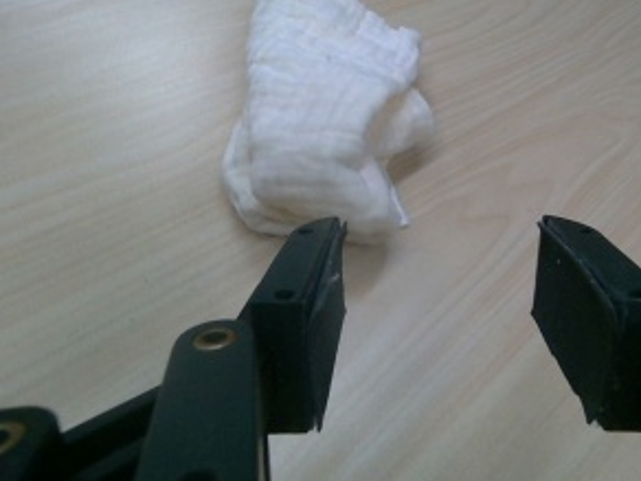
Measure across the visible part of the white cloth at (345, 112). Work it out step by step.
Actual size ≈ 8.7 cm
Opposite edges: (249, 94), (430, 128)
Size in pixels = √((430 − 249)² + (128 − 94)²) = 184 px
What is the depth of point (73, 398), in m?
0.16
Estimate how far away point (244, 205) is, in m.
0.20
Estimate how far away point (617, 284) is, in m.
0.08
